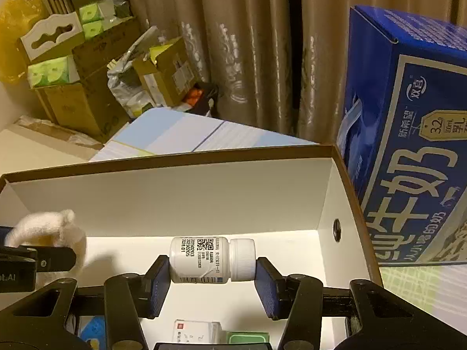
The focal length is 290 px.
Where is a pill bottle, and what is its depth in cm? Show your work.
Position in the image: (197, 258)
Endpoints: (169, 260), (255, 260)
Size in pixels = 255 − 169 = 86 px
True size ≈ 4.1 cm
Distance from the camera = focal length × true size / size in pixels = 290 × 4.1 / 86 = 13.8 cm
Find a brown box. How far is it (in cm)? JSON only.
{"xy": [169, 77], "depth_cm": 89.0}
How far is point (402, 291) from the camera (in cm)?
23.6
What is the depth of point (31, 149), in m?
1.057
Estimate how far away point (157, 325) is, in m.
0.255
